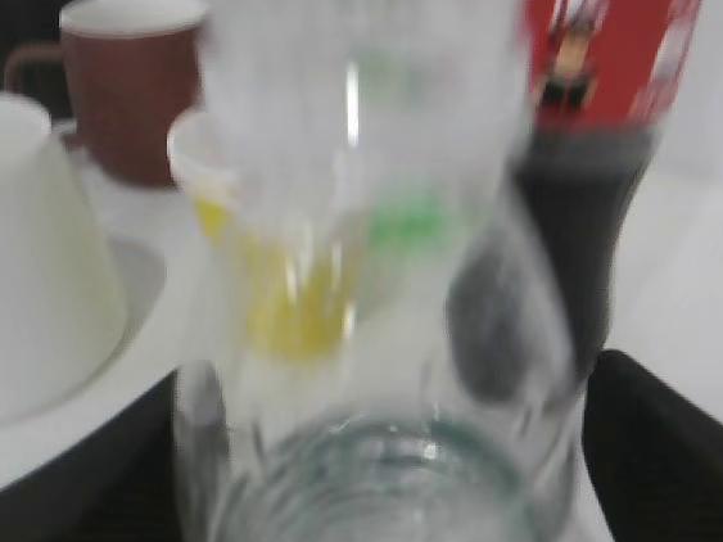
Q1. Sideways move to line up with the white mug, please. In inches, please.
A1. 5.6 inches left

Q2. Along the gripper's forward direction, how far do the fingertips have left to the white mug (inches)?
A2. 5.6 inches

